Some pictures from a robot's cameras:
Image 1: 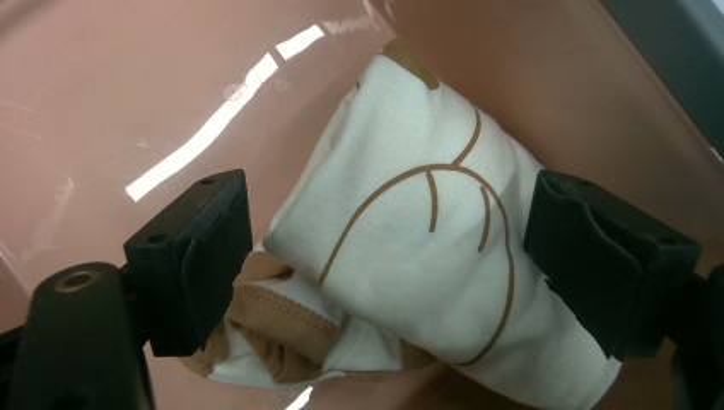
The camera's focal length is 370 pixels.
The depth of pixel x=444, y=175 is 9.8 centimeters.
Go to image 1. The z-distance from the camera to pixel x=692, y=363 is 6.2 centimeters.
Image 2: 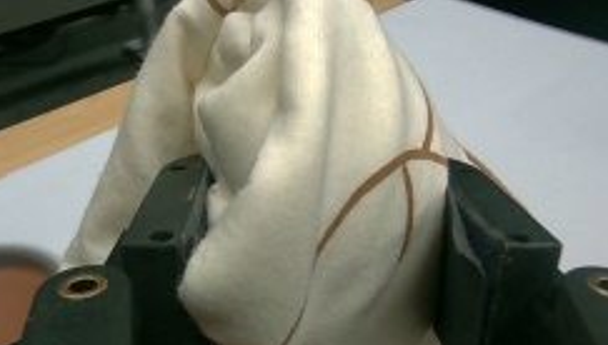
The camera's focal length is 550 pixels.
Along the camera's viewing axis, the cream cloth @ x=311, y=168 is 7.9 centimeters out.
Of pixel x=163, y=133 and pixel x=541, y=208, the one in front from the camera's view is pixel x=163, y=133.
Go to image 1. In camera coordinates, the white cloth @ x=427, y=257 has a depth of 10.0 centimeters.
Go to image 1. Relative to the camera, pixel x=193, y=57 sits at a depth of 15.6 centimeters.
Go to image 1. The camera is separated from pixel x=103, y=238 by 15.3 centimeters.
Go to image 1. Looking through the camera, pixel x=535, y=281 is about 9.6 centimeters away.
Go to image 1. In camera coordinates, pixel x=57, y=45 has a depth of 15.3 centimeters.
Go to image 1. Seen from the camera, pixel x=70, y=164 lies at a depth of 15.3 centimeters.
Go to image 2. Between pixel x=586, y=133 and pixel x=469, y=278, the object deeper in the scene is pixel x=586, y=133.
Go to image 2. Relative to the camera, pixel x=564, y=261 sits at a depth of 37.8 centimeters.
